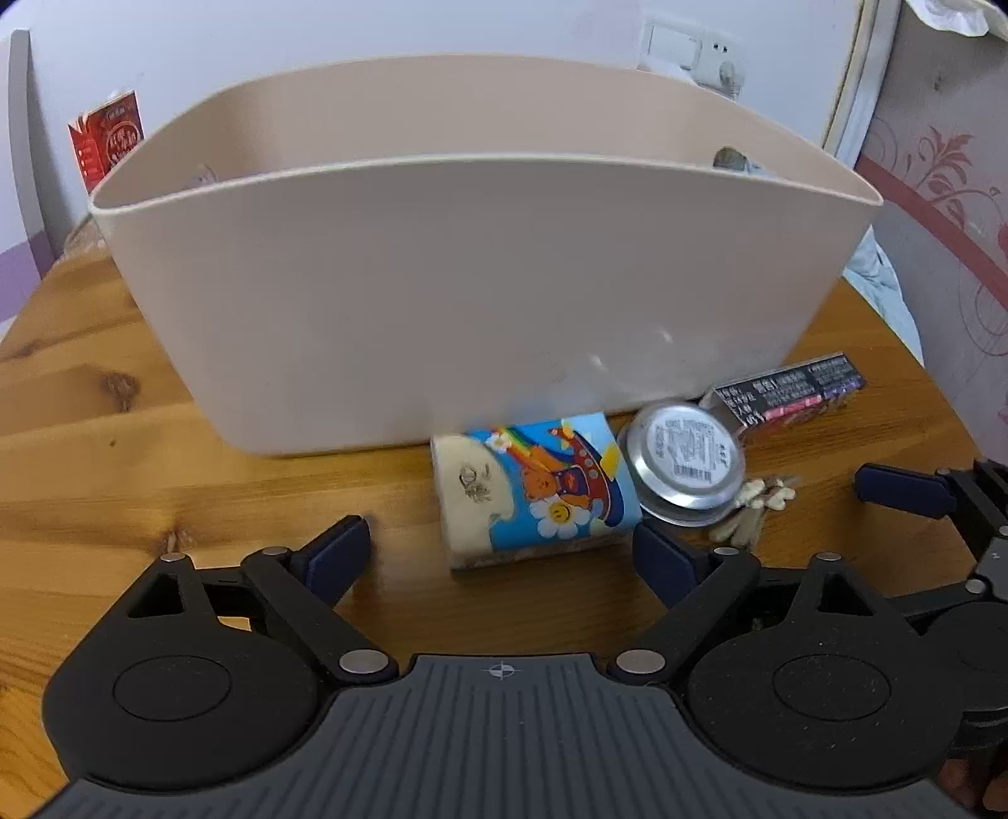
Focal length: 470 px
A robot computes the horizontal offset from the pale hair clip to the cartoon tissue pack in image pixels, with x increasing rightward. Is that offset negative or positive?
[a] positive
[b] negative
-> [b] negative
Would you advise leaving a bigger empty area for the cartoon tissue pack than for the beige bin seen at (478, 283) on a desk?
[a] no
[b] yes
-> [a] no
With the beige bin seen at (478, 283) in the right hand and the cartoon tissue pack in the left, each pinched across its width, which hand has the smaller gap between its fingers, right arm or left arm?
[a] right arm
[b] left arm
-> [b] left arm
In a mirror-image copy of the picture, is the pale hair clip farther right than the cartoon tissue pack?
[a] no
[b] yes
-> [a] no
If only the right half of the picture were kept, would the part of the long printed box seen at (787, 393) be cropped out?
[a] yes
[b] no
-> [b] no
